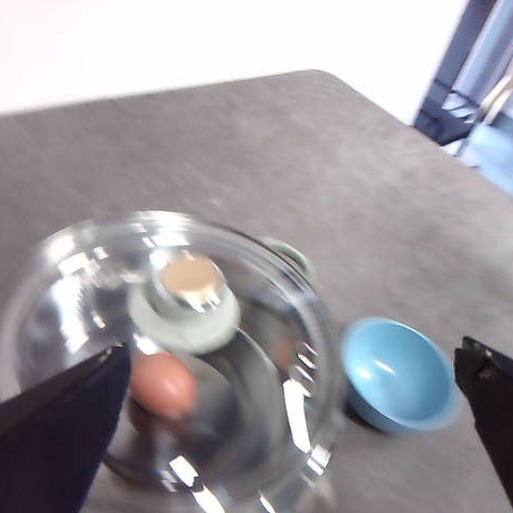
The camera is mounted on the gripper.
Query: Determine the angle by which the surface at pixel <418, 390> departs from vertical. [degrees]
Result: 43 degrees
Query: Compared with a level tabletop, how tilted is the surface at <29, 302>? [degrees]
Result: 44 degrees
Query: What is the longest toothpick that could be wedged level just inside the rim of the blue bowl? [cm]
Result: 11.1 centimetres
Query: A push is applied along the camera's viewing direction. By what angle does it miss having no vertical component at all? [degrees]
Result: 43 degrees
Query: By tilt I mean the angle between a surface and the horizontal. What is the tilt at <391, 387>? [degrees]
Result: 21 degrees
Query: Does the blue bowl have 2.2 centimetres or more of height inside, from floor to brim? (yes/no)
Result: Yes
